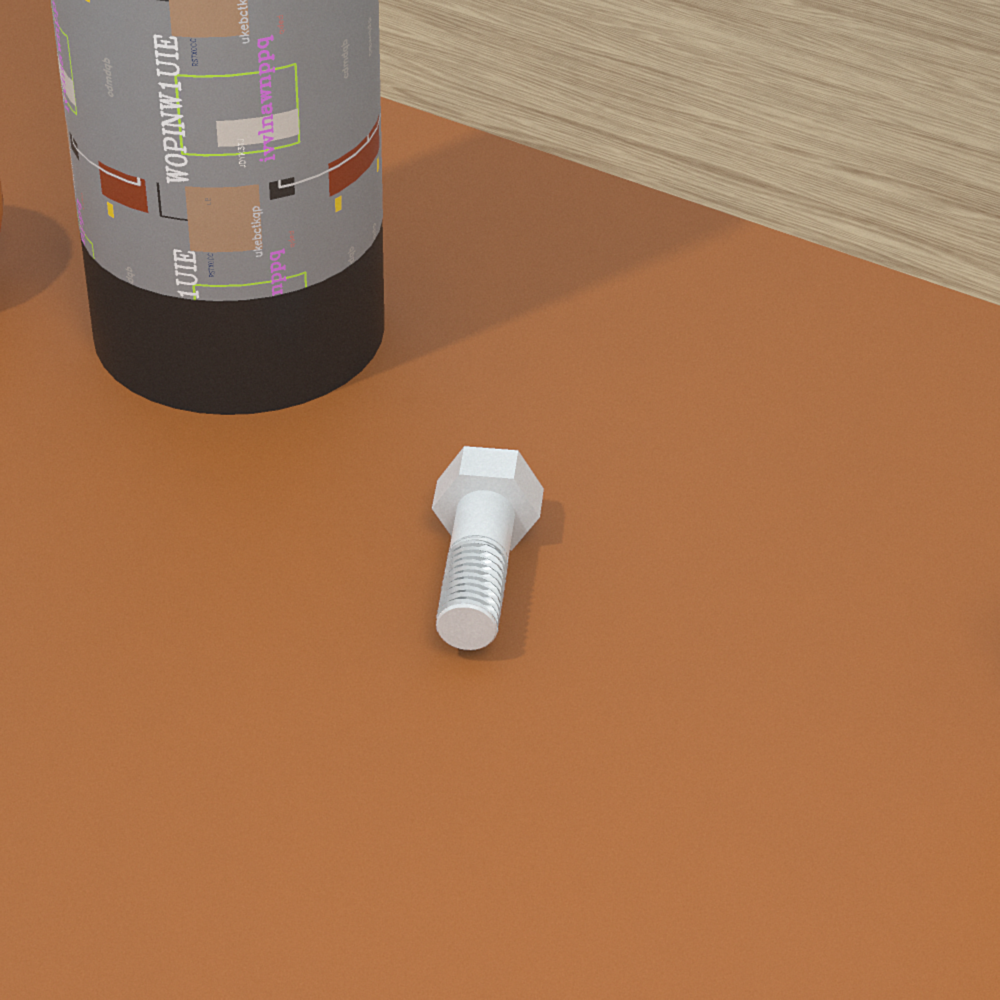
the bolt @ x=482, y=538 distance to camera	568 mm.
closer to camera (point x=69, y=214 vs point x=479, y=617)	Point x=479, y=617.
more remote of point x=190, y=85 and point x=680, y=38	Point x=680, y=38.
